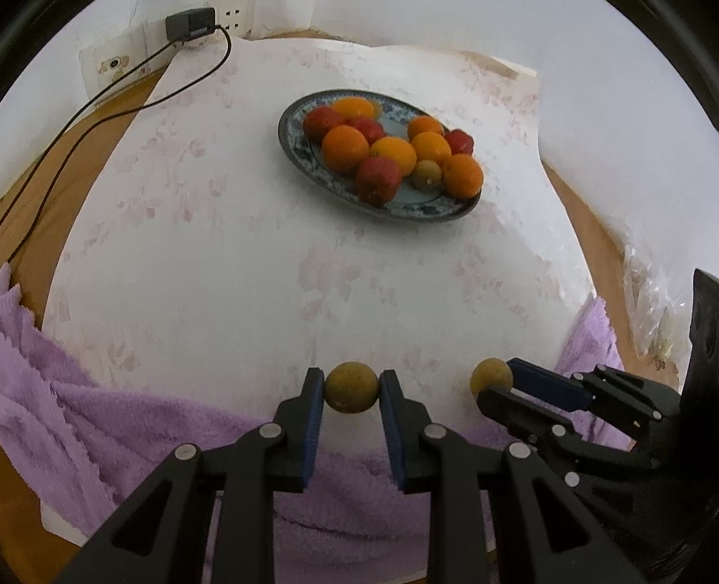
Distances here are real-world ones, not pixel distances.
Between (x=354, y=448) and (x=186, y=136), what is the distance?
0.868 ft

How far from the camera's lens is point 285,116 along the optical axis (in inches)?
7.39

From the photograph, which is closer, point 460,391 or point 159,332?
point 159,332

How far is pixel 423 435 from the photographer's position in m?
0.073

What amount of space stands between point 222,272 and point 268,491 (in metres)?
0.123

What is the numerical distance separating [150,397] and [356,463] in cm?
10.6

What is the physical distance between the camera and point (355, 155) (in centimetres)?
17.3

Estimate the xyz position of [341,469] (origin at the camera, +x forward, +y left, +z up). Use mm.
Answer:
(111, 8, -82)

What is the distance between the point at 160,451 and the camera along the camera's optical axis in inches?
3.71

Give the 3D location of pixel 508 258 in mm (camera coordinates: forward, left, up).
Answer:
(217, -129, 30)

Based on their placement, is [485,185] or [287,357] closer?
[287,357]

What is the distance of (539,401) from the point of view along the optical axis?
153 mm

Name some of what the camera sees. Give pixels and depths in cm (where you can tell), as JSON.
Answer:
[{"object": "clear plastic bag", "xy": [653, 313]}, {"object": "brown-green fruit", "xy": [352, 386], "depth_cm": 10.8}, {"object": "blue patterned plate", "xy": [295, 149], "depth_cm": 18.4}, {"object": "wall socket", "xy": [236, 16]}, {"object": "black cable", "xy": [108, 118]}]

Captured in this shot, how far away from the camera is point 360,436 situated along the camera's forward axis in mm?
132

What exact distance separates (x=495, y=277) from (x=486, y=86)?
0.335 meters

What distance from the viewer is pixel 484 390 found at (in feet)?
0.427

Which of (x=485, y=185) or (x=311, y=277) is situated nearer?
(x=311, y=277)

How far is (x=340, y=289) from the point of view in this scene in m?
0.163
